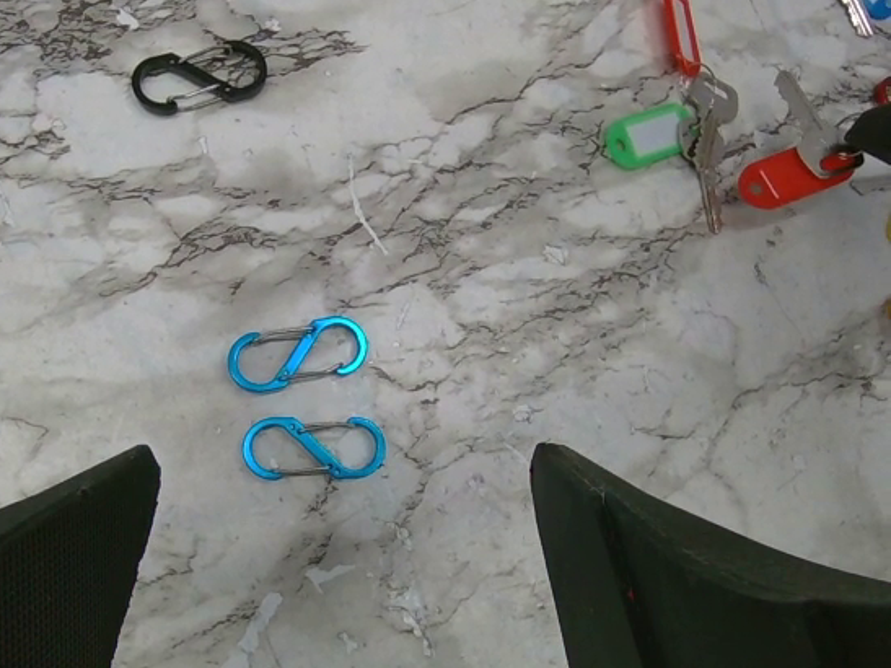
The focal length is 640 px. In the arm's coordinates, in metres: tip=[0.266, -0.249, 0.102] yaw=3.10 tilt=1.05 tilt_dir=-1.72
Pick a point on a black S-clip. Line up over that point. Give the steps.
Black S-clip: pixel (197, 79)
Spot straight below the gripper: (309, 469)
Offset right in the picture ~ -0.045 m
Offset up in the picture ~ 0.146 m
Picture right, in the arm's axes = (cos(yaw), sin(yaw)) = (cos(3.10), sin(3.10)) = (-0.999, 0.042)
Picture up, in the arm's axes = (-sin(yaw), cos(yaw)) = (-0.042, -0.999)
Move = offset right * picture right + offset up * picture up = -0.045 * (-0.999, 0.042) + 0.146 * (-0.042, -0.999) = (0.039, -0.148) m
Target = tip + move = (0.266, -0.249) + (0.039, -0.148) = (0.305, -0.397) m
Distance to move = sqrt(0.039**2 + (-0.148)**2) = 0.153 m
Lined up already (within 0.02 m)? 0.153 >= 0.02, so no
